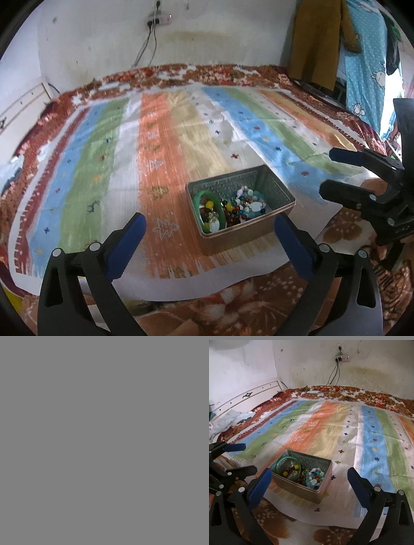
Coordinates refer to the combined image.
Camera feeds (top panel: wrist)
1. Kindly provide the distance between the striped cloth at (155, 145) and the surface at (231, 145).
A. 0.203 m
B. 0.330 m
A
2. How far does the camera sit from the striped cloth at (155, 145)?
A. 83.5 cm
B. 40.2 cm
B
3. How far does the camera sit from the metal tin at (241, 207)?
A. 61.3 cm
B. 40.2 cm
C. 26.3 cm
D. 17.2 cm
C
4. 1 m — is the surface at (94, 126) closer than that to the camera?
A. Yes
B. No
A
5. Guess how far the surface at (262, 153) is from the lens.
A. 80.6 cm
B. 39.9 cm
B
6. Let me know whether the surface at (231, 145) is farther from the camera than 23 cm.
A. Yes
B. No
A
